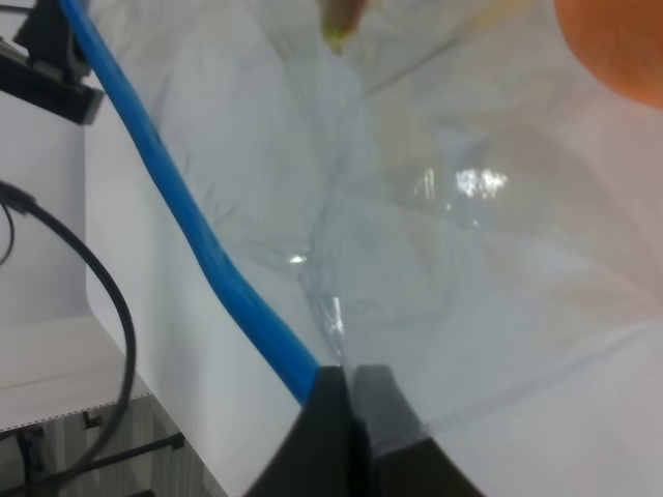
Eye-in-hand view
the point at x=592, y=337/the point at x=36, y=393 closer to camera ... point at x=592, y=337
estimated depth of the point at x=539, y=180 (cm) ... 24
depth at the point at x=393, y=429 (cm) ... 9
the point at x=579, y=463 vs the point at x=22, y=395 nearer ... point at x=579, y=463
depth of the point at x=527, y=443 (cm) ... 27
